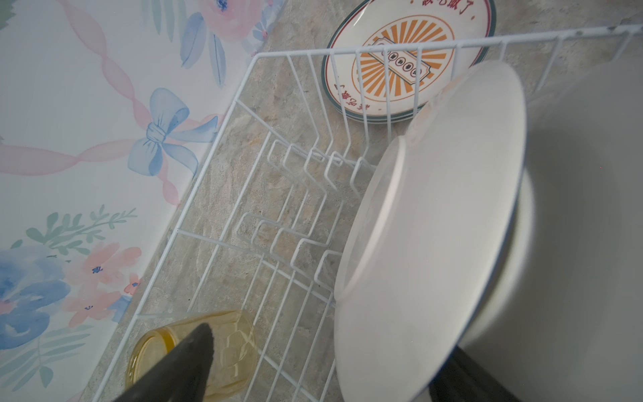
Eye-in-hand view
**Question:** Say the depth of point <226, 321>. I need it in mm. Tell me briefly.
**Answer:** Point <226, 321> sits 241 millimeters from the camera.

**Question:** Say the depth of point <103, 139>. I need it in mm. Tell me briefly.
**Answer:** Point <103, 139> sits 342 millimeters from the camera.

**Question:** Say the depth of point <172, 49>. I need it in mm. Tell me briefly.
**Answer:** Point <172, 49> sits 374 millimeters from the camera.

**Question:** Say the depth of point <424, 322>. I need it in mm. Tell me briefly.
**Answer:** Point <424, 322> sits 72 millimeters from the camera.

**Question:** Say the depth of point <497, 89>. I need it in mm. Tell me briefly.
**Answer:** Point <497, 89> sits 80 millimeters from the camera.

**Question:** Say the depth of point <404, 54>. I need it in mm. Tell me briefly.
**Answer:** Point <404, 54> sits 288 millimeters from the camera.

